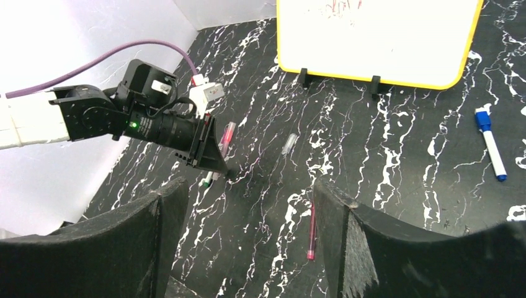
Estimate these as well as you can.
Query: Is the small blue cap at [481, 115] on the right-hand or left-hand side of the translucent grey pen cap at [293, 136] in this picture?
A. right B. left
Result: A
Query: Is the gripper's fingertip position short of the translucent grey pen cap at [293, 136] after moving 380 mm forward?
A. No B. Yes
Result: A
